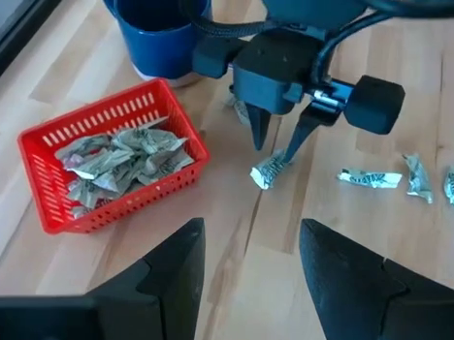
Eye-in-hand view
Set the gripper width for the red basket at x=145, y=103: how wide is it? The physical width of the red basket at x=145, y=103 comes out to 15.0 cm.
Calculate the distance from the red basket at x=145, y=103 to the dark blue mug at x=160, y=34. Between the red basket at x=145, y=103 and the dark blue mug at x=160, y=34, the distance is 7.1 cm.
